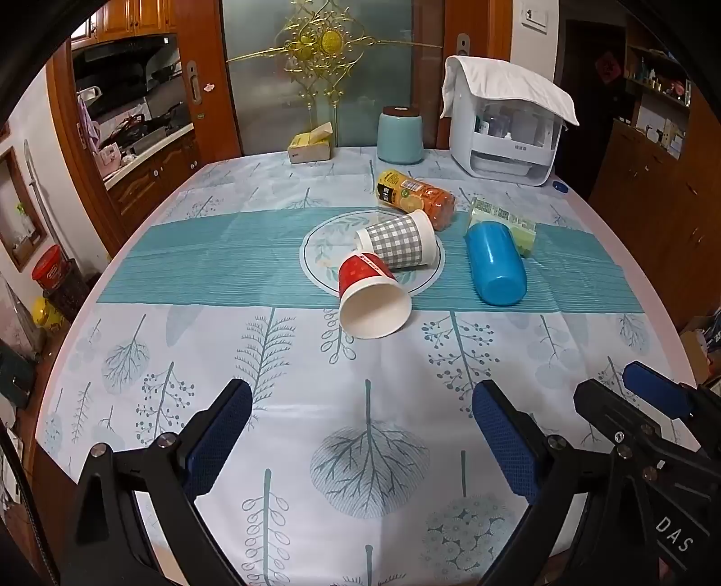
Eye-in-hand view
Question: I wonder if the blue cap at pixel (560,186) is further away from the camera than the blue plastic cup at pixel (495,264).
Answer: Yes

Question: Compute the depth of the teal canister at pixel (400,135) in camera coordinates. Tell me briefly.
Answer: Approximately 0.542 meters.

Question: Which is nearest the camera out of the grey checked paper cup at pixel (399,240) and the red paper cup at pixel (371,295)? Answer in a sentence.
Answer: It looks like the red paper cup is nearer.

Question: the orange bottle at pixel (415,198) further than 0.76 meters from cam
Answer: No

Question: Camera-to-green carton at pixel (504,221) range? Answer in a sentence.
Answer: Its depth is about 0.346 meters.

Question: Which is nearest the camera out of the point at (149,281) and the tissue box at pixel (311,149)? Answer in a sentence.
Answer: I'd say the point at (149,281).

Question: Not the pixel distance, the real one: how far is the blue cap at pixel (560,186) from the grey checked paper cup at pixel (399,240)? Tell me briefly.
Answer: Roughly 0.630 meters.

